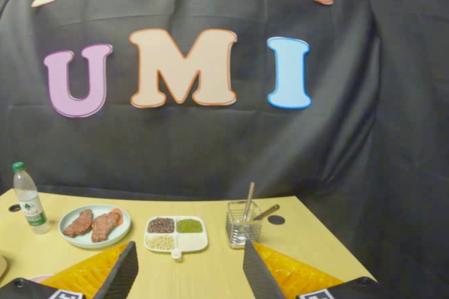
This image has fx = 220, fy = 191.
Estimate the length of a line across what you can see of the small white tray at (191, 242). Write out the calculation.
True size ≈ 17.1 cm
Edges: (143, 234), (207, 234)
Apparent size = 207 − 143 = 64 px
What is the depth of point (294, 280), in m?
0.088
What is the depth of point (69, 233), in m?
0.501
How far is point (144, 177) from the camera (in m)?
0.860
